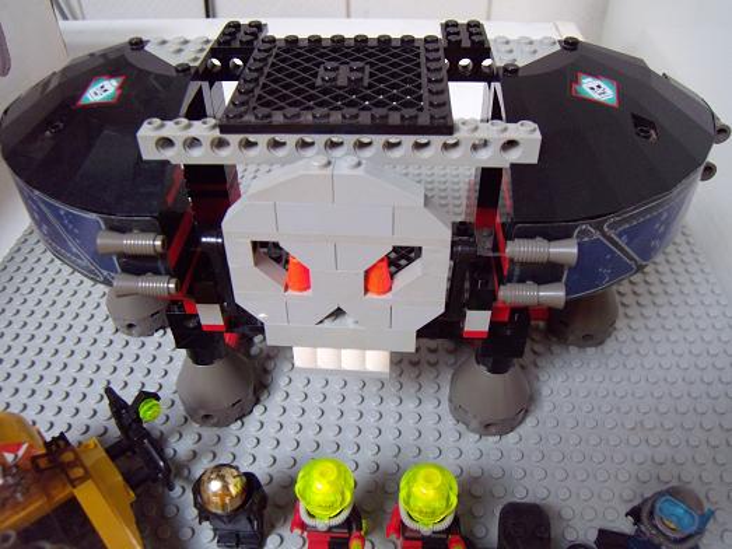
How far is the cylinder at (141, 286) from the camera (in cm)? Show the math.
Edges: (112, 282), (178, 288)
Real size ≈ 2.0 cm
Apparent size = sqrt((178 - 112)^2 + (288 - 282)^2) = 66 px
Focal length ≈ 590 px
Distance = focal length * real size / apparent size = 590 * 2.0 / 66 = 17.9 cm
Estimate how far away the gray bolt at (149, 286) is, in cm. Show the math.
Edges: (112, 283), (178, 288)
Real size ≈ 2.0 cm
Apparent size = sqrt((178 - 112)^2 + (288 - 283)^2) = 66 px
Distance = focal length * real size / apparent size = 590 * 2.0 / 66 = 17.9 cm
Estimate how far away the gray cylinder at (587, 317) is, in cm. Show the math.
Edges: (548, 317), (618, 317)
Real size ≈ 3.2 cm
Apparent size = 618 - 548 = 70 px
Distance = focal length * real size / apparent size = 590 * 3.2 / 70 = 27.0 cm
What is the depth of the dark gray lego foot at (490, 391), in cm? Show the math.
Edges: (448, 395), (532, 395)
Real size ≈ 3.4 cm
Apparent size = 532 - 448 = 84 px
Distance = focal length * real size / apparent size = 590 * 3.4 / 84 = 23.9 cm
